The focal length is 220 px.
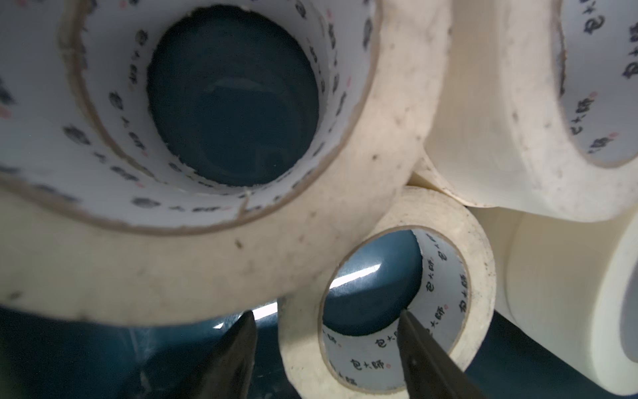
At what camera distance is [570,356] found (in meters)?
0.113

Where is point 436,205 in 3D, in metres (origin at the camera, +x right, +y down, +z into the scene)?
(0.052, 0.004, 0.103)

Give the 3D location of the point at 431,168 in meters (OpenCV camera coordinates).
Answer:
(0.048, -0.012, 0.099)

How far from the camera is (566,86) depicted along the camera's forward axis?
11.4 centimetres

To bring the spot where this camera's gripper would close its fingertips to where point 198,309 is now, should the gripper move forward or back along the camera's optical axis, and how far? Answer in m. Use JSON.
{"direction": "back", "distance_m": 0.048}

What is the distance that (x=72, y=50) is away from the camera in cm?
6.0

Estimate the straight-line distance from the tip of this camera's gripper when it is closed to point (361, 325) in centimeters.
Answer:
6.4

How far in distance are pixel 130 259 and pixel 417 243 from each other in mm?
147

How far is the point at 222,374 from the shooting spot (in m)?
0.067

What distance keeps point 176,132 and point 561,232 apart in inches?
7.30

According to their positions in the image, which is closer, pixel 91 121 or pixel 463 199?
pixel 91 121

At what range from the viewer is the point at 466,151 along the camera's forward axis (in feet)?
0.252

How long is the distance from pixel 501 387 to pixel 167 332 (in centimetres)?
19.3

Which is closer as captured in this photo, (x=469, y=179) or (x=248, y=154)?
(x=469, y=179)

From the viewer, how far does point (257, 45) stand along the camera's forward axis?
10.6 centimetres

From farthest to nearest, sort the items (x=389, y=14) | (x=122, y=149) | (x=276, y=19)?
(x=276, y=19), (x=122, y=149), (x=389, y=14)

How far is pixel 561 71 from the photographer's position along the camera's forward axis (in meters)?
0.115

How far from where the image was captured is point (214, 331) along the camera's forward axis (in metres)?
0.120

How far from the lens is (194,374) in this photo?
0.065 m

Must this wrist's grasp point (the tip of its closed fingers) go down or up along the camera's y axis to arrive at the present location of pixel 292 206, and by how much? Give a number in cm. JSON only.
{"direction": "up", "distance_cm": 4.9}

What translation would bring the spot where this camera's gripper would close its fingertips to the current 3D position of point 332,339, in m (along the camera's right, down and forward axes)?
(0.005, 0.027, 0.034)

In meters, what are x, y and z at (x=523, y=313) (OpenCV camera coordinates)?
(0.113, 0.062, 0.126)

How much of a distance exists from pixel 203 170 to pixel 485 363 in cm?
20.4

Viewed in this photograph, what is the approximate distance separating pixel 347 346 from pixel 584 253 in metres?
0.121

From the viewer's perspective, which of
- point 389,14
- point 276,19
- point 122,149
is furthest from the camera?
point 276,19

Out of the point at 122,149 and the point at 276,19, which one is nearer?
the point at 122,149
